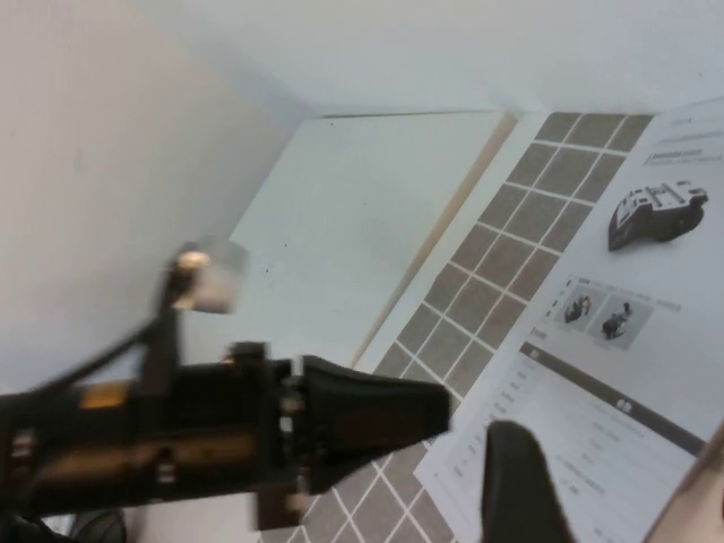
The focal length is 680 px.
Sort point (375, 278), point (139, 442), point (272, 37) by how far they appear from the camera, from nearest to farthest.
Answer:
point (139, 442), point (375, 278), point (272, 37)

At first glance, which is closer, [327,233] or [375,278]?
[375,278]

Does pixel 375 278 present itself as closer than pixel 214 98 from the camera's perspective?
Yes

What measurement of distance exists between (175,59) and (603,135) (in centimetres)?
78.7

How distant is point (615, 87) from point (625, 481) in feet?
0.856

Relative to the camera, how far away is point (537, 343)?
412mm

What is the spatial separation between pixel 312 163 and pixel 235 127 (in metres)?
0.261

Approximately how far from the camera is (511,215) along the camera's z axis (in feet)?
1.705

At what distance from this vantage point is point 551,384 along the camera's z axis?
37.8 centimetres

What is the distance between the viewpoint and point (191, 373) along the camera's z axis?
30.1 cm

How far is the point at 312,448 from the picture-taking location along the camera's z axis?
0.293 metres

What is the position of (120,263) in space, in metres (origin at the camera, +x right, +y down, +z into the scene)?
(-0.393, -0.039, 1.134)

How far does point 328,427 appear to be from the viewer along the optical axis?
296 mm

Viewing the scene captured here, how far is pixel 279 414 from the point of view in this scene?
298 mm

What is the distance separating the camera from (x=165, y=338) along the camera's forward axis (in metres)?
0.304

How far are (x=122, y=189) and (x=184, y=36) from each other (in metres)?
0.265

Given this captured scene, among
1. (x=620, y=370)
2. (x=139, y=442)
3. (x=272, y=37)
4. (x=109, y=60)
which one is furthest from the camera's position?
(x=109, y=60)

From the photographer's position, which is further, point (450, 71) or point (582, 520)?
point (450, 71)

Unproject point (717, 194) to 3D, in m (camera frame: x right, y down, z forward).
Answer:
(0.179, -0.046, 0.347)

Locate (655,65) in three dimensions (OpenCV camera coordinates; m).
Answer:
(0.169, -0.127, 0.395)

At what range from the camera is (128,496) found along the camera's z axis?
285mm

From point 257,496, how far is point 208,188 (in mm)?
934

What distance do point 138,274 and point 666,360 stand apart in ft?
3.223
